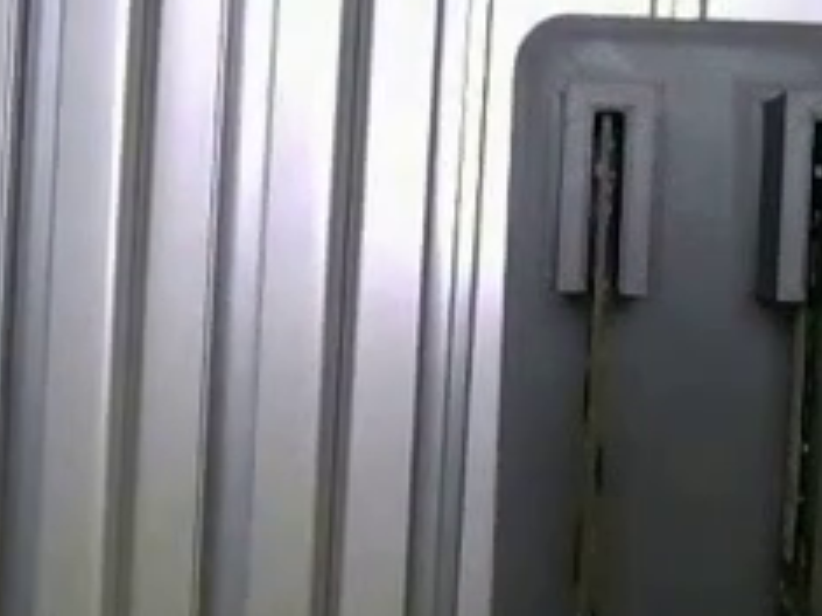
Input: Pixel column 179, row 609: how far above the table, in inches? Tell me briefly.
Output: Pixel column 179, row 609 is 0.0 inches above the table.
